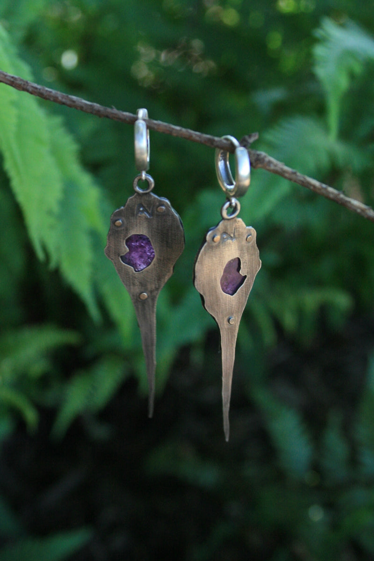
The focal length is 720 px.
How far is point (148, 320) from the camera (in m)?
0.144
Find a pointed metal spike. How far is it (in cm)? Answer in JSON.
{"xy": [147, 338], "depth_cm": 14.3}
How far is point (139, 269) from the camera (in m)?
0.144
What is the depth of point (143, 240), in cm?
14.4
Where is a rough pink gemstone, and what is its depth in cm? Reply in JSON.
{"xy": [138, 252], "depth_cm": 14.4}
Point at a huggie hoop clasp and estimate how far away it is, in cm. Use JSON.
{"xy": [141, 141], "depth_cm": 13.5}
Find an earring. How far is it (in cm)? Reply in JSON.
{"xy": [145, 248], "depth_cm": 14.4}
